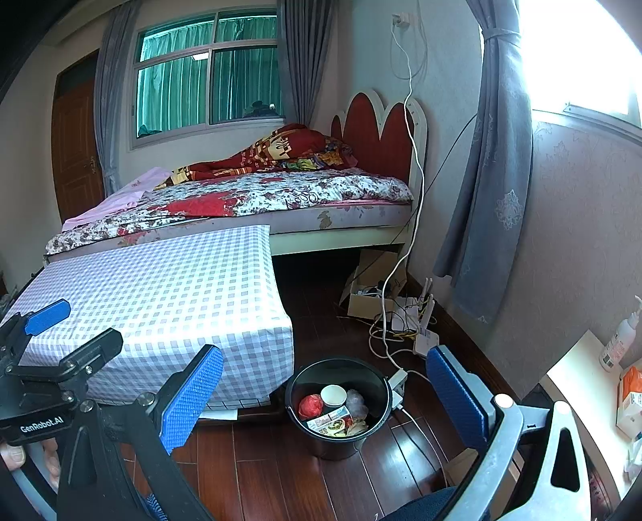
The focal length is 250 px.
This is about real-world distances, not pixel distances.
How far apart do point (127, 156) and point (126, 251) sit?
1.842m

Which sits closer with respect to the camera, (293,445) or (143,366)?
(143,366)

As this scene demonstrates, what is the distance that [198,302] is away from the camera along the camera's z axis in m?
0.470

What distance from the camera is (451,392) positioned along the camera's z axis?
0.087 meters

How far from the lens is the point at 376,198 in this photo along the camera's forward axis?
1038mm

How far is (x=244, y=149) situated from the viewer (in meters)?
1.996

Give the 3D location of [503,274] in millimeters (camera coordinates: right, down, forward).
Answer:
(485, -5, 537)

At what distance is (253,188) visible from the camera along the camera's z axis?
1045 millimetres

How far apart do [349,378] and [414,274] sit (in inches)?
31.18

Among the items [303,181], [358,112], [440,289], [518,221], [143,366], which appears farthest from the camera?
[358,112]

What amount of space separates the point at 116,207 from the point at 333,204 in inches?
45.02

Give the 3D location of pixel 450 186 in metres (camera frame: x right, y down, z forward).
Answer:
(0.528, -0.370, 0.877)

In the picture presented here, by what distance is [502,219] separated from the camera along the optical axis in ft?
1.637

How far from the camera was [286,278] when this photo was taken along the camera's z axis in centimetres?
135.3

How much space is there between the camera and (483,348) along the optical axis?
0.782m

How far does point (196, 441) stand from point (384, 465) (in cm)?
57.0

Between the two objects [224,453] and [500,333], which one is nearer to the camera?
[224,453]
